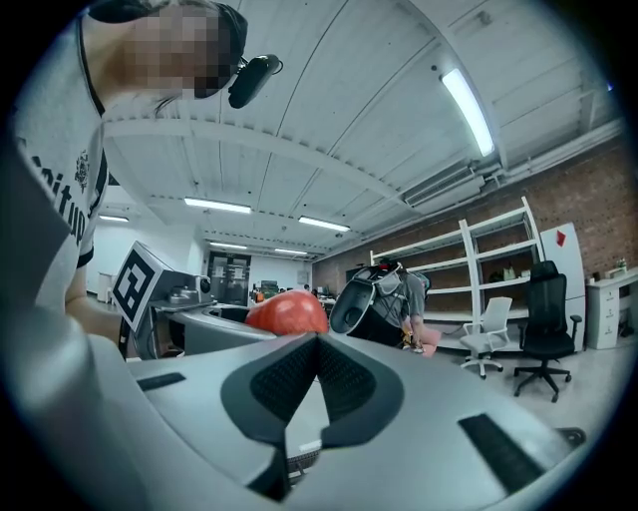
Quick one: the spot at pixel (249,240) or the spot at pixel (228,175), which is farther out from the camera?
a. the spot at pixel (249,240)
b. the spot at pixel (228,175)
a
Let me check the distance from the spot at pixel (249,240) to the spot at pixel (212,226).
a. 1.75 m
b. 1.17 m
b
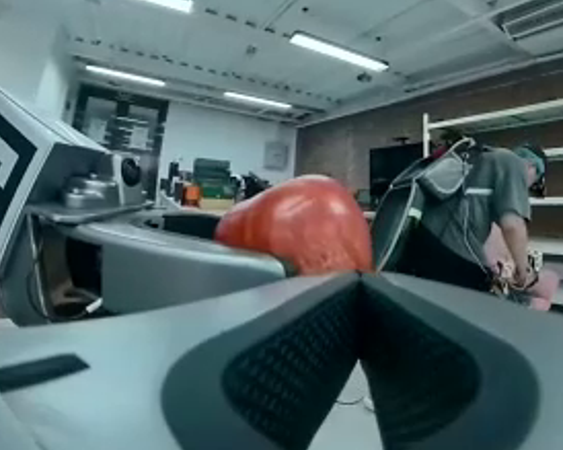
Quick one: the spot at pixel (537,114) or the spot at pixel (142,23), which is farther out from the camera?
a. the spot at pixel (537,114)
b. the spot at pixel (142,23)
b
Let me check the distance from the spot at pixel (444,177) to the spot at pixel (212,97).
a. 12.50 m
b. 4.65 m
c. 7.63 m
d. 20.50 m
b
